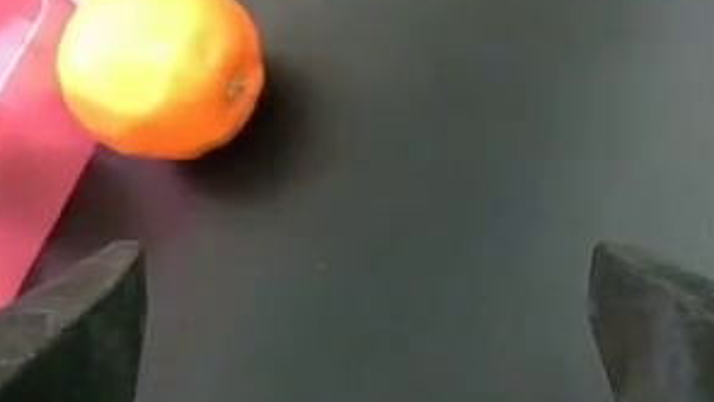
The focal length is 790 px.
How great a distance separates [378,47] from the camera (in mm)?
307

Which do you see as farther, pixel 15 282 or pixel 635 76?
pixel 15 282

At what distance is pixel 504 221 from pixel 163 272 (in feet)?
0.448

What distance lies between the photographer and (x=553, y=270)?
26.1 cm

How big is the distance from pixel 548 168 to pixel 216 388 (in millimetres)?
143

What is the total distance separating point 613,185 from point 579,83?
0.125 feet

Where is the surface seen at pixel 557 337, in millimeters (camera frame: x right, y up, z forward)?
(62, -42, 255)

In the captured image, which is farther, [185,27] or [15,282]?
[15,282]

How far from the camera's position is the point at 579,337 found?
0.829 feet

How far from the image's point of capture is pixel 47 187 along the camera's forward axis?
0.323 metres

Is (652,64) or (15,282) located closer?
(652,64)

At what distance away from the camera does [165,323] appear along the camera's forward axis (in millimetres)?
307

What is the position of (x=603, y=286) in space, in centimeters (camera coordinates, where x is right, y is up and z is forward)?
(3.2, -1.1, 10.6)

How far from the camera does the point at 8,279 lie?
326 millimetres

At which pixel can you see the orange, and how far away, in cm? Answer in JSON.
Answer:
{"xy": [158, 61], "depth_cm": 26.3}

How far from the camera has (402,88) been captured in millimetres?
298

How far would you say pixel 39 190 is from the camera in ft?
1.046

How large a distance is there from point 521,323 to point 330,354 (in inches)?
2.64
